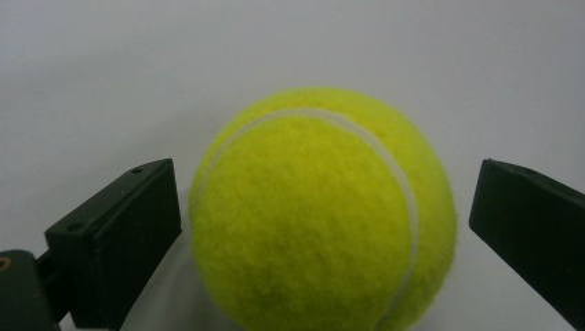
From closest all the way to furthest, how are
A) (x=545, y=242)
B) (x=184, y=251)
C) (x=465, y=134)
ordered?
(x=545, y=242) → (x=184, y=251) → (x=465, y=134)

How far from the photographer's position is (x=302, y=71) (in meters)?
0.142

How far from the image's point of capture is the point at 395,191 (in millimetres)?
55

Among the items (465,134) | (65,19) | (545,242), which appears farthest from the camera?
(465,134)

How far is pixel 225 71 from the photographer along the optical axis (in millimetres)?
132

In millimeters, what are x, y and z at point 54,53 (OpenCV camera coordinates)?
(-93, -44, 117)

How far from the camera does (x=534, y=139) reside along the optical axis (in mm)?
162

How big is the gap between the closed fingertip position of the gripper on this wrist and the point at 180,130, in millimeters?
58

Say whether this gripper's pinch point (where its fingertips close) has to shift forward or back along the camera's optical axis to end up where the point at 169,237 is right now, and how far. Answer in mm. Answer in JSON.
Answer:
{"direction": "back", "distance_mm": 20}

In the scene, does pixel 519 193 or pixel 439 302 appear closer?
pixel 519 193

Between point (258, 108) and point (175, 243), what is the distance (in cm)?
5.9

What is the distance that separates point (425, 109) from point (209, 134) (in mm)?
107

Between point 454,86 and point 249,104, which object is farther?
point 454,86

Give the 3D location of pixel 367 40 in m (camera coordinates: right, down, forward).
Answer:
(0.041, -0.067, 0.160)

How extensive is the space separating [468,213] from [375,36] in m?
0.102

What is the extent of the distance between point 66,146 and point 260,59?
8.4 cm

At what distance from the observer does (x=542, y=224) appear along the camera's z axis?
0.071m

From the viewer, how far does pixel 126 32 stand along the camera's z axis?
0.127 metres

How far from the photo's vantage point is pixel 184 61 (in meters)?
0.129

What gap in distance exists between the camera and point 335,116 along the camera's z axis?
2.37 inches

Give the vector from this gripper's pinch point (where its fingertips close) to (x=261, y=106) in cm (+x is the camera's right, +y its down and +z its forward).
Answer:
(-2.3, -3.0, 0.8)

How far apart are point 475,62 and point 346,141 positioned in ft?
0.532

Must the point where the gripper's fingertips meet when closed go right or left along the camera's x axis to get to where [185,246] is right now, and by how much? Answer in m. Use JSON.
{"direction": "left", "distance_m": 0.046}

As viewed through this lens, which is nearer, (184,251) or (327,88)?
(184,251)

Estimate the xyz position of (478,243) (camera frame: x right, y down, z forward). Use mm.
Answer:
(81, 34, 129)

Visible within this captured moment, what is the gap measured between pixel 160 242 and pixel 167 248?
0.81 inches

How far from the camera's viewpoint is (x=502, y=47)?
0.609 feet
